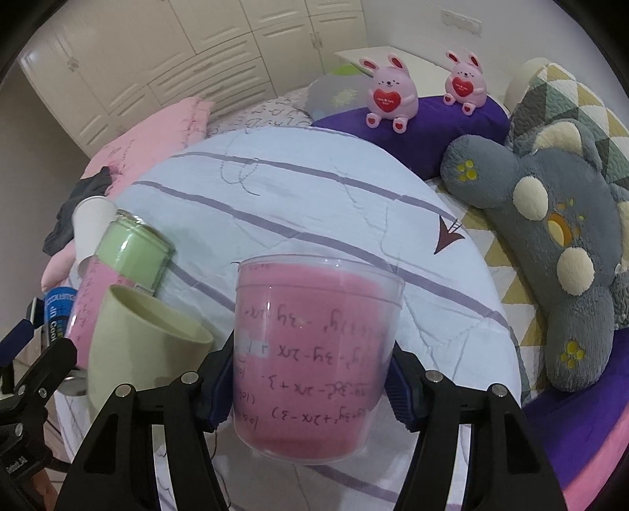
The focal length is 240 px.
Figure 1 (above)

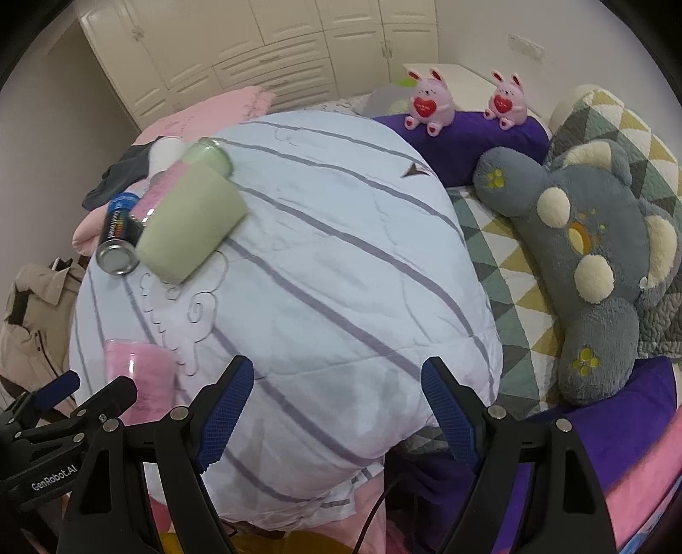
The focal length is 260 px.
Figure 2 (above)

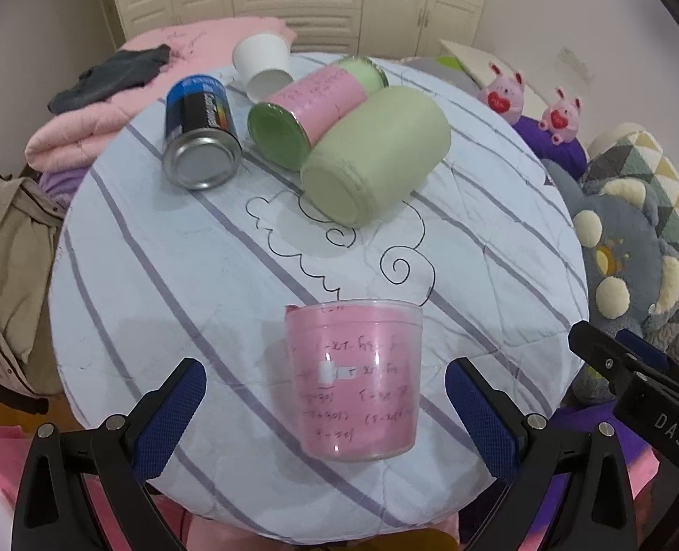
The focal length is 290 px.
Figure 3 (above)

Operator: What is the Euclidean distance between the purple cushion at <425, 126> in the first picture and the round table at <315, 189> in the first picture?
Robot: Straight line: 42 centimeters.
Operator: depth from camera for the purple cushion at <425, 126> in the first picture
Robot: The purple cushion at <425, 126> in the first picture sits about 42 centimeters away.
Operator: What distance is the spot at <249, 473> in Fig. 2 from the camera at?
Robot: 14 centimeters.
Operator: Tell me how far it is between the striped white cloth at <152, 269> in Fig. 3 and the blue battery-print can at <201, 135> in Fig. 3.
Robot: Estimated: 10 centimeters.
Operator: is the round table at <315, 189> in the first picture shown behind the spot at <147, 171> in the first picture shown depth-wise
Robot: no
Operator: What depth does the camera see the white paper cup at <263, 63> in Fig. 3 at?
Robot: I'd estimate 23 centimeters.
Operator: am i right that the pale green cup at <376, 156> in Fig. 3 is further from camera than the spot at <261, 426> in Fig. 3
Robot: yes
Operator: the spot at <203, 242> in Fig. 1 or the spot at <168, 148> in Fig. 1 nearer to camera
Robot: Should be the spot at <203, 242> in Fig. 1.
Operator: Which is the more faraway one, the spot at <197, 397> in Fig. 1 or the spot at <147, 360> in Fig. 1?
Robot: The spot at <147, 360> in Fig. 1 is farther.
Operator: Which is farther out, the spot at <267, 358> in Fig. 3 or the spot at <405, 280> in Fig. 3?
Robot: The spot at <405, 280> in Fig. 3 is further.
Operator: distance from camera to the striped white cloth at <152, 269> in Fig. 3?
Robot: 18 centimeters from the camera.
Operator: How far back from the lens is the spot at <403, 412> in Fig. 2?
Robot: The depth is 15 centimeters.
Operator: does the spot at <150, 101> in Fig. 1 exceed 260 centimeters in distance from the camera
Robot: no
